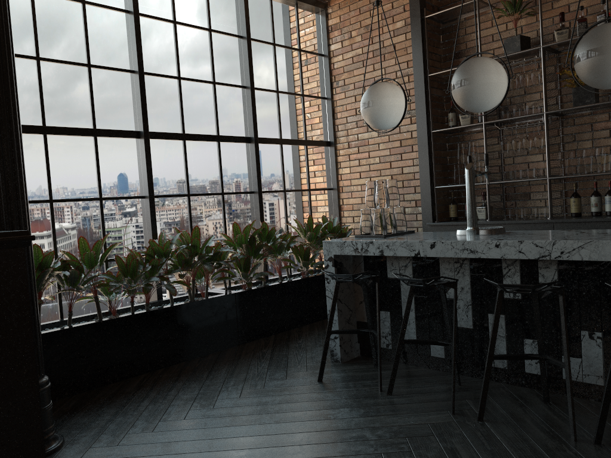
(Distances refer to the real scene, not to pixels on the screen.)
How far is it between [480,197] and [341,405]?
3.19m

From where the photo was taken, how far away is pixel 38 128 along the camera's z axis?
3964mm

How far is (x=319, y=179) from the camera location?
6170 mm

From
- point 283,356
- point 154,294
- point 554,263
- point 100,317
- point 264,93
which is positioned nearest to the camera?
point 554,263

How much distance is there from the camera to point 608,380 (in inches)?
94.7

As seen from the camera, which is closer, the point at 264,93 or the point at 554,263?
the point at 554,263

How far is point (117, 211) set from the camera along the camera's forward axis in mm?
4411

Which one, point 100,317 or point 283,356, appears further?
point 283,356

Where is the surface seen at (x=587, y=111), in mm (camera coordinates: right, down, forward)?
(2506, -1042, 4703)

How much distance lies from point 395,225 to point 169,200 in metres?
2.08

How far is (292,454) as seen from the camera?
2502 mm

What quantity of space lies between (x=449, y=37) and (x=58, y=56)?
12.5ft

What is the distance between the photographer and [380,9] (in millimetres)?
5671

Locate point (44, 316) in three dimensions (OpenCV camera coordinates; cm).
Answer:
(-197, 66, 398)

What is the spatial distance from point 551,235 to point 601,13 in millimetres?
2479

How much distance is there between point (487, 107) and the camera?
10.7 feet

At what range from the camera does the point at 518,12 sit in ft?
16.6

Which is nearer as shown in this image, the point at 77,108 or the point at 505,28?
the point at 77,108

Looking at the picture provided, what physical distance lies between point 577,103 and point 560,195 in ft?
2.91

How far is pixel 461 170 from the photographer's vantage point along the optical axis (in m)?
5.46

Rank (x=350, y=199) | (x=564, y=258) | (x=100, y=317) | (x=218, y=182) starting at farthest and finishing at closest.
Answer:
(x=350, y=199)
(x=218, y=182)
(x=100, y=317)
(x=564, y=258)

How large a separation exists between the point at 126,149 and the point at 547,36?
393cm

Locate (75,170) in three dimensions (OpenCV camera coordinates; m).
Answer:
(-1.81, -0.46, 4.17)
